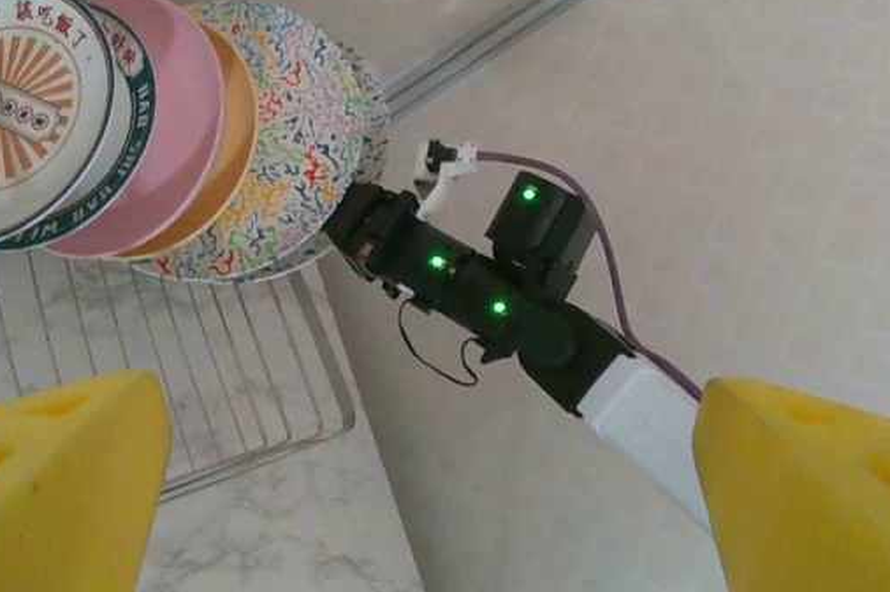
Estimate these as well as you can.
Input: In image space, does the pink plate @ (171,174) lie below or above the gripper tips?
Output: above
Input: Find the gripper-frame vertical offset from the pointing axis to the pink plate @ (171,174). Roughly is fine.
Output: down by 6 in
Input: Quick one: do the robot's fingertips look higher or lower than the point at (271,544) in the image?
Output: higher
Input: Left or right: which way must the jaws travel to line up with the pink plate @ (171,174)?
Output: left
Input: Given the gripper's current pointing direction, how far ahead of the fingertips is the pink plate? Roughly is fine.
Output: 14 in
